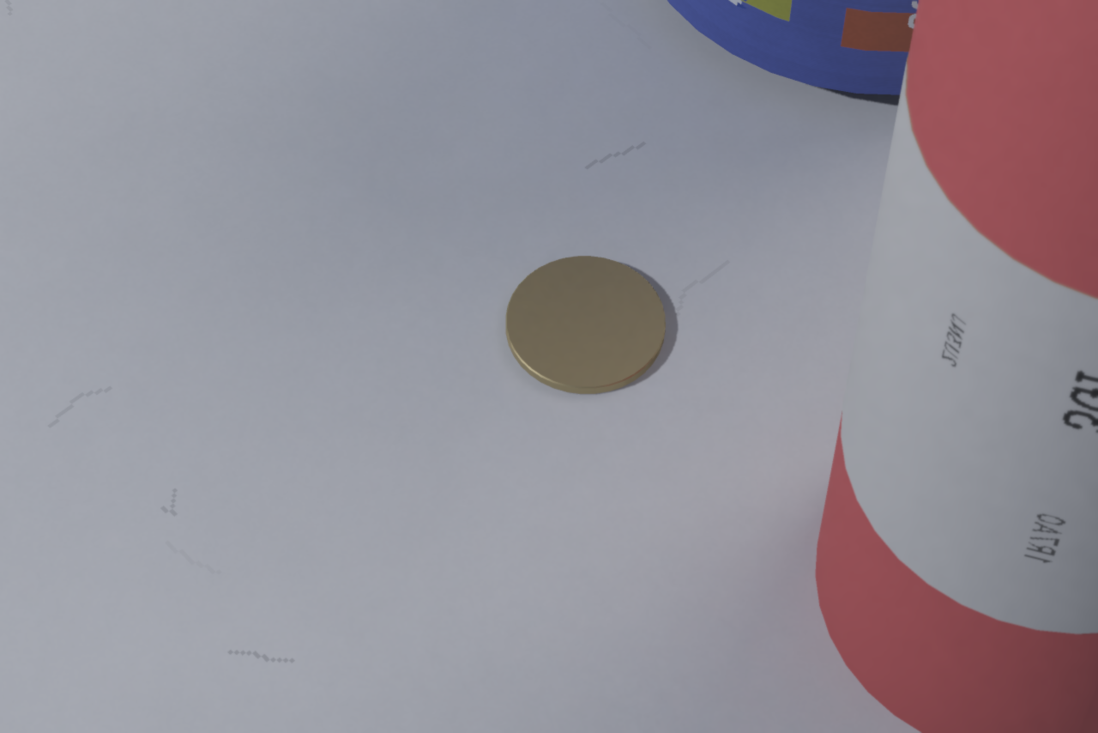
estimated 3D distance, the coin at pixel <585, 324> to pixel <781, 721> ... 7.4 cm.
pixel <1048, 351> camera range ... 31.7 cm.
depth of pixel <1052, 180> ... 29.4 cm.
distance camera to the coin at pixel <585, 324> ... 43.9 cm.
depth of pixel <871, 0> ... 44.0 cm.
